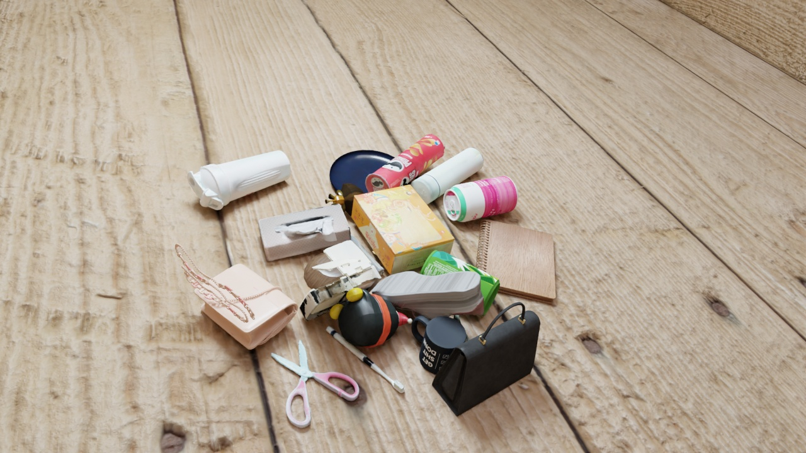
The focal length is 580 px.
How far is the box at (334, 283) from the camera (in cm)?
103.8
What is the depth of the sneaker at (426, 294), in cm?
108.3
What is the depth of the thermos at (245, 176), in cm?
129.8
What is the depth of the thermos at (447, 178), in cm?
143.7
